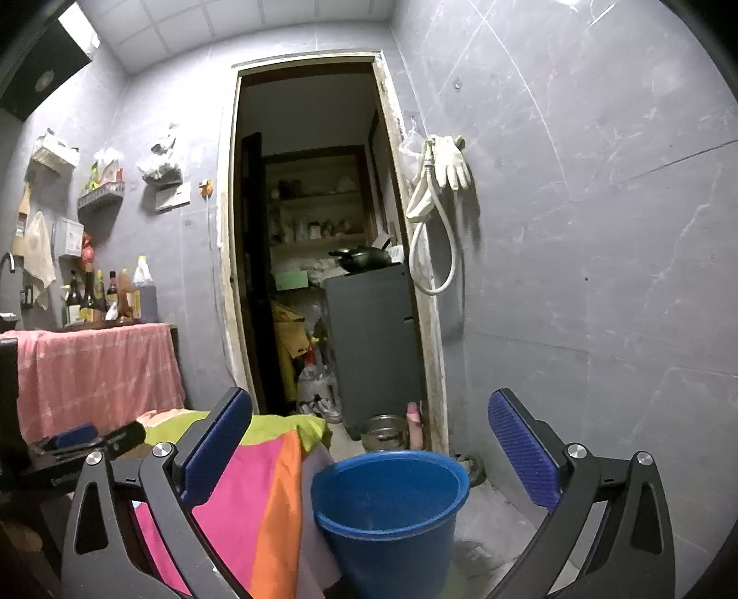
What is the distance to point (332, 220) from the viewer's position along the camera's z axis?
7.278 feet

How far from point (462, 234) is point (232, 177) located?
89.3 cm

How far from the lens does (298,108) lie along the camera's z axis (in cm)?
155.0

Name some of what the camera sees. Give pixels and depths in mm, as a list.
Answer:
- grey cabinet [373,341]: 1343 mm
- doorway [318,240]: 2186 mm
- looped hose [428,240]: 994 mm
- blue bucket [391,502]: 492 mm

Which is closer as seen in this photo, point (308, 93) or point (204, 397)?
point (204, 397)

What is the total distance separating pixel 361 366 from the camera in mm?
1331

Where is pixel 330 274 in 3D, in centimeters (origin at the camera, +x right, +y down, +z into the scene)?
(-26.6, -24.4, 212.4)

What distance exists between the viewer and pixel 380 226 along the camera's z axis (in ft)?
7.017

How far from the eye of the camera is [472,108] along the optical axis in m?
0.640

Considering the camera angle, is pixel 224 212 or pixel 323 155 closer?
pixel 224 212

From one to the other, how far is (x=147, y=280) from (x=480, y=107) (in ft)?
3.808

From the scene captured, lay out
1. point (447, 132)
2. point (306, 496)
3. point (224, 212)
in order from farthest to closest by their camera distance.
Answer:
point (224, 212)
point (447, 132)
point (306, 496)

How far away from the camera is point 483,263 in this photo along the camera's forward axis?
0.800m

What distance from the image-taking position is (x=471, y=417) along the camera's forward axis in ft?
3.213

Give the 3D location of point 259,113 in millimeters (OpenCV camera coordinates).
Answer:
(-710, -1294, 1472)

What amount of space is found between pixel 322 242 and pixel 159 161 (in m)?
1.504

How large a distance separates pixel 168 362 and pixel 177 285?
0.950 feet

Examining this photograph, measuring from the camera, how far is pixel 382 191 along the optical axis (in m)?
2.031
